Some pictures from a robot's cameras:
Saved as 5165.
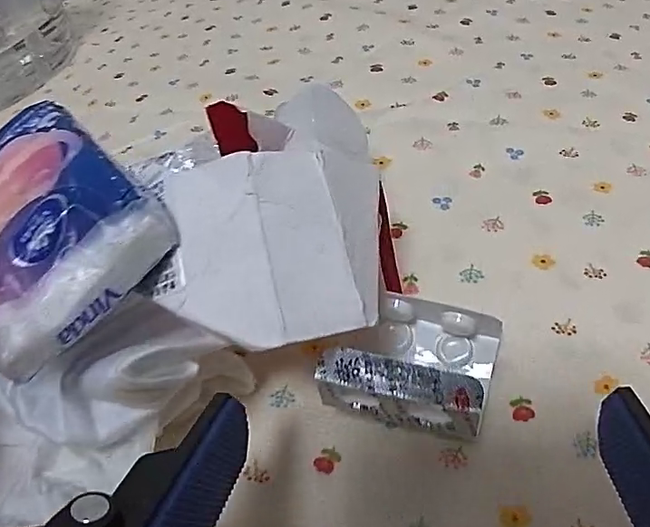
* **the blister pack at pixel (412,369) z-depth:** 130 millimeters
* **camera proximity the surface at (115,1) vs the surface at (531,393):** the surface at (531,393)
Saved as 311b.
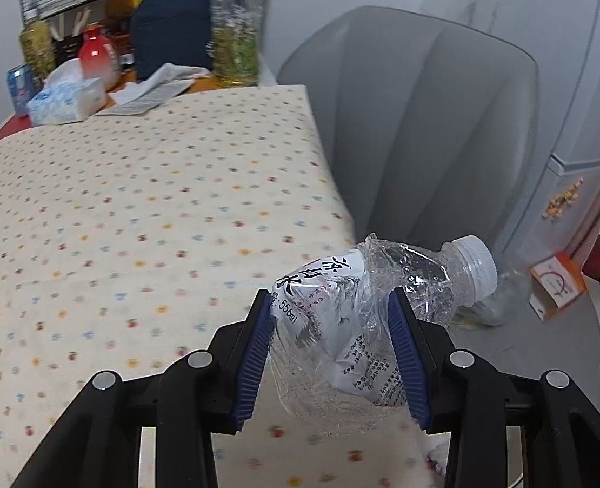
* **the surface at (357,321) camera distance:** 123 millimeters
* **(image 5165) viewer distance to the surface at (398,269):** 173 millimeters
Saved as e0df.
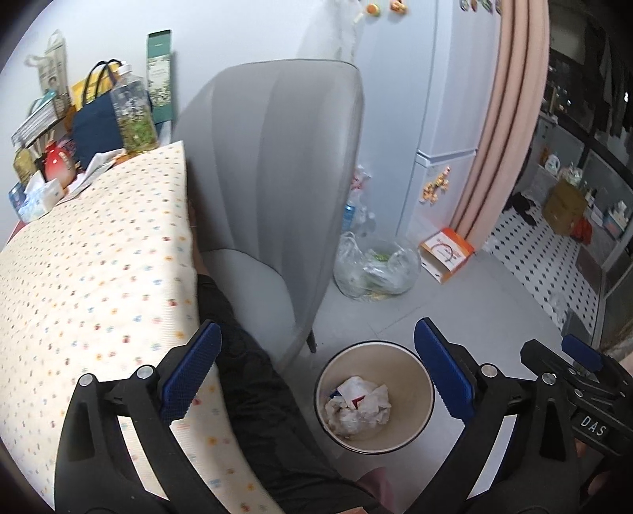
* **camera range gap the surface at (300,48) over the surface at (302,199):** 361 millimeters
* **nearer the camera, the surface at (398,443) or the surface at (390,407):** the surface at (398,443)
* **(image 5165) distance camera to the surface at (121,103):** 314 millimeters
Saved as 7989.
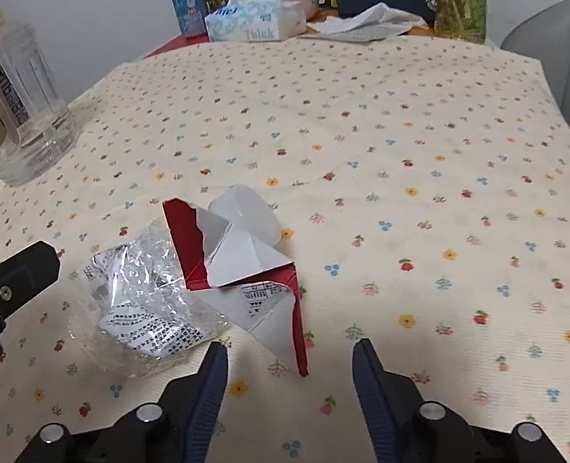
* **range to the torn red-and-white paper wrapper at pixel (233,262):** 130 millimeters
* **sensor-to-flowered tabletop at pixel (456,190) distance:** 198 millimeters
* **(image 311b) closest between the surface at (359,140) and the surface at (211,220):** the surface at (211,220)
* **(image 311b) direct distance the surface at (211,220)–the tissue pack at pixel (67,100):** 387 millimeters
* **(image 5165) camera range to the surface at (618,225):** 180 millimeters
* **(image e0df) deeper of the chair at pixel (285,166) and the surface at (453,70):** the surface at (453,70)
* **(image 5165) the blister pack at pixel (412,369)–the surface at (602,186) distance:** 120 millimeters
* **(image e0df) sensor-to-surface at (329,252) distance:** 365 millimeters
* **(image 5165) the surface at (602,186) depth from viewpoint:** 194 millimeters
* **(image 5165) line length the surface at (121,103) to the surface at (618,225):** 279 millimeters
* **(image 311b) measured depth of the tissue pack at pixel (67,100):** 411 millimeters
